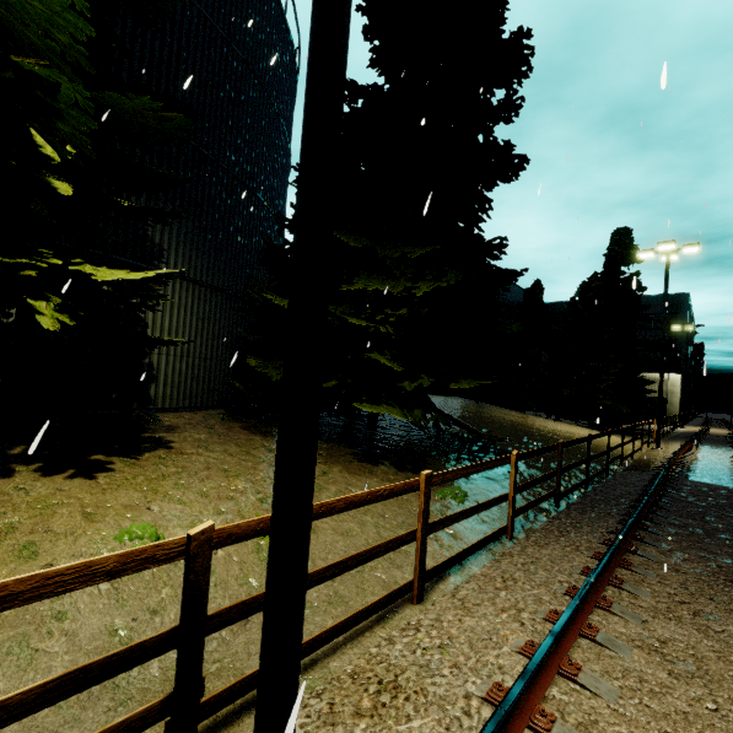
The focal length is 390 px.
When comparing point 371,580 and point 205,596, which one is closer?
point 205,596

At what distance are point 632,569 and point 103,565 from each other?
234 inches

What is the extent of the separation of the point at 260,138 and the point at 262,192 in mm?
1484

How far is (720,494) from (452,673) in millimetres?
10933

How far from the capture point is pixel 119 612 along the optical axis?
332 centimetres

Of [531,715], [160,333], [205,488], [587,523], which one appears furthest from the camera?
[160,333]

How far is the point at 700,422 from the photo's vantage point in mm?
50498

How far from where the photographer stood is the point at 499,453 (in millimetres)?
10601

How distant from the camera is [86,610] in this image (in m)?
3.19

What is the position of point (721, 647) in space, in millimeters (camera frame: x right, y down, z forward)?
(3332, 2640, 3618)

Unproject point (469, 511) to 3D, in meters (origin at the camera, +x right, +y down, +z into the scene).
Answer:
(1.38, 1.94, 5.22)

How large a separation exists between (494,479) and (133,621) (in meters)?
6.69

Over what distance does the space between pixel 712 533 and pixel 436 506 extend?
4996mm

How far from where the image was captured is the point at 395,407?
8.35 meters

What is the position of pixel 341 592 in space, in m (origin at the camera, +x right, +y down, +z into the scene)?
(-0.27, 2.53, 4.38)

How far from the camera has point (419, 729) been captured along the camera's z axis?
2.53 m

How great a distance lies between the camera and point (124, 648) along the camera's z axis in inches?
86.0

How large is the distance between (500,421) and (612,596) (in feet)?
46.4

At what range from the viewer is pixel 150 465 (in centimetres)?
584

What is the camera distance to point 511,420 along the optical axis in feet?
64.1

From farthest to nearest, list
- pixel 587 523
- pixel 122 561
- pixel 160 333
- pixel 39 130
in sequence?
pixel 160 333
pixel 587 523
pixel 39 130
pixel 122 561

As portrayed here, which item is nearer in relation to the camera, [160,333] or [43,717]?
[43,717]
